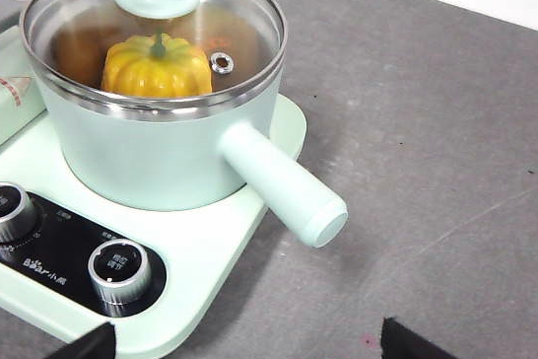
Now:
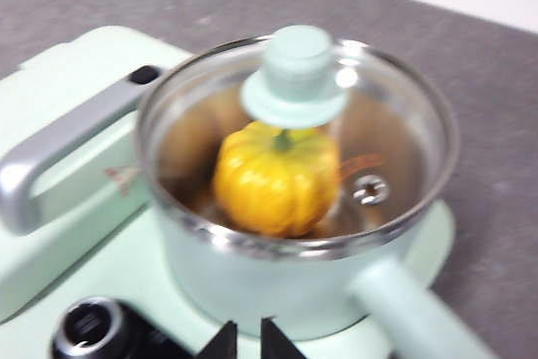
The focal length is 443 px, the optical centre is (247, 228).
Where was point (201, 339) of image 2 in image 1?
[103, 215]
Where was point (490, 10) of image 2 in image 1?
out of view
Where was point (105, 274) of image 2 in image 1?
[9, 173]
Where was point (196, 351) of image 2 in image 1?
[100, 223]
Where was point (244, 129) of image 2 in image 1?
[125, 41]
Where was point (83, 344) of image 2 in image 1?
out of view
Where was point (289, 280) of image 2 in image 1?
[169, 141]
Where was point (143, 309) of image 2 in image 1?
[47, 194]
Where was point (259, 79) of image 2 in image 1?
out of view
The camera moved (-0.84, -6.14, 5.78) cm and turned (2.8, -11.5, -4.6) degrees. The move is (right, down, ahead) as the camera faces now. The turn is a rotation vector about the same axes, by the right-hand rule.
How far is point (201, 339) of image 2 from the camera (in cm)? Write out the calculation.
In image 1: (103, 215)
Lens distortion: small
Corrected for the turn = (103, 215) rotated by (-2.8, 11.5, 4.6) degrees = (197, 229)
Shift in y = 229 - 339 = -110 px
Pixels from centre = 229 - 228 = 1 px
Depth = (focal length * move down - pixels from centre * move ahead) / shift = (443 * (-6.14) - 1 * 5.78) / (-110) = (-2720.02 - 5.78) / (-110) = -2725.8 / (-110) = 24.8 cm
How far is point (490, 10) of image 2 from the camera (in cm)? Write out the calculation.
In image 1: out of view, so can't triangulate
Depth by eye ≈ 56.5 cm
